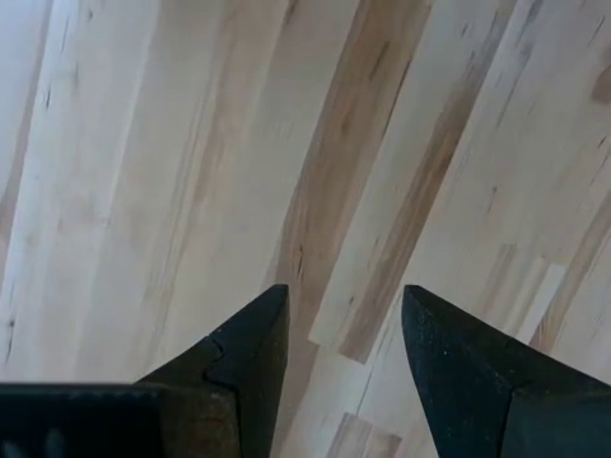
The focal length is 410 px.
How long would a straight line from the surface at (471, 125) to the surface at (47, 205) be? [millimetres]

Approx. 327mm

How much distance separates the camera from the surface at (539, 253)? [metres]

Approx. 0.247m

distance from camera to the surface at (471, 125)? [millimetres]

Approx. 247mm

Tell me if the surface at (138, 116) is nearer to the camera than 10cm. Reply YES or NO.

NO

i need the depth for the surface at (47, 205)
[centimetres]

Approx. 33.8cm

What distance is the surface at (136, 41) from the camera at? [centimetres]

Approx. 29.8cm

